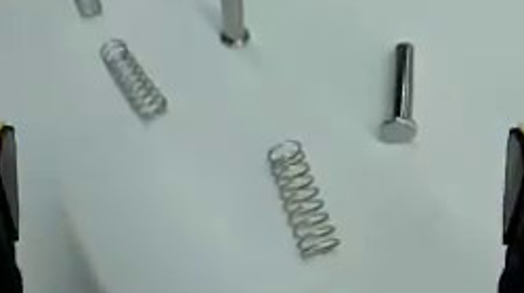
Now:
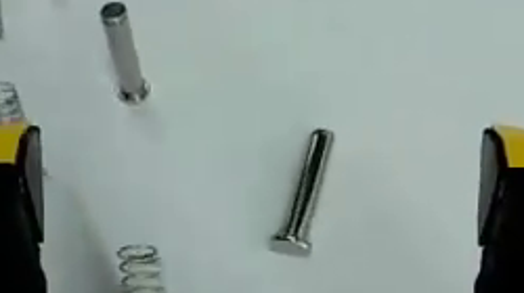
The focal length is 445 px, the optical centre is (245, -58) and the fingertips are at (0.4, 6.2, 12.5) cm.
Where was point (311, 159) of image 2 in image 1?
[399, 64]
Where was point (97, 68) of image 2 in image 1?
[199, 22]
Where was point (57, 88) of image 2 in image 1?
[164, 43]
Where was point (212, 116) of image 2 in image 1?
[308, 46]
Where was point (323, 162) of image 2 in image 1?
[409, 65]
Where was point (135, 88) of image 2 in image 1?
[237, 35]
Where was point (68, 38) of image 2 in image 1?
[164, 5]
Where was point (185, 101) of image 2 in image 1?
[281, 41]
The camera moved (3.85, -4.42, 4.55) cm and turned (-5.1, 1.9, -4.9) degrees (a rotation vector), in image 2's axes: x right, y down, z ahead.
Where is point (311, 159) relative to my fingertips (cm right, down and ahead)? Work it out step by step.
Match in image 1: (399, 64)
Lens distortion: too large to triangulate
Depth ≈ 17.4 cm
Right of the camera ≈ 2.9 cm
Down from the camera ≈ 9.4 cm
Offset = (right, down, depth) - fingertips = (2.9, 9.4, 17.4) - (0.4, 6.2, 12.5) = (2.5, 3.2, 4.9) cm
Would closing now pinch that exact spot? no
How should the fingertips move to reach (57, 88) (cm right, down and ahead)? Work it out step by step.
Match in image 1: (164, 43)
Lens distortion: too large to triangulate
Depth ≈ 20.6 cm
Right of the camera ≈ -9.7 cm
Down from the camera ≈ 7.6 cm
Offset = (right, down, depth) - fingertips = (-9.7, 7.6, 20.6) - (0.4, 6.2, 12.5) = (-10.1, 1.4, 8.1) cm
Would closing now pinch that exact spot? no
